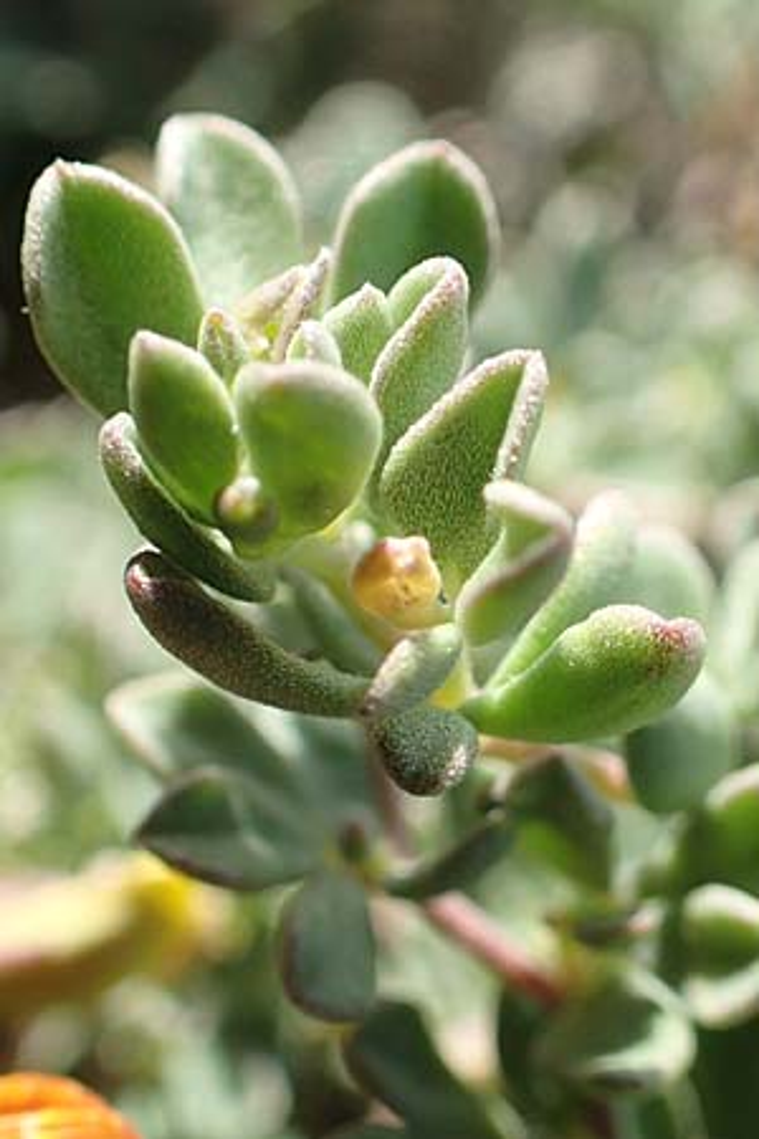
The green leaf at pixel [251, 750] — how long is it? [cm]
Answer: 1.6
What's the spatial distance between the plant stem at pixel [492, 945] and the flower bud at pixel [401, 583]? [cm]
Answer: 3.7
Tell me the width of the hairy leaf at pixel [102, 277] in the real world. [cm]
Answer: 0.8
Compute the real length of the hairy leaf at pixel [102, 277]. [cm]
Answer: 1.2
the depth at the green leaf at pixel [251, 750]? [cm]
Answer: 18.0
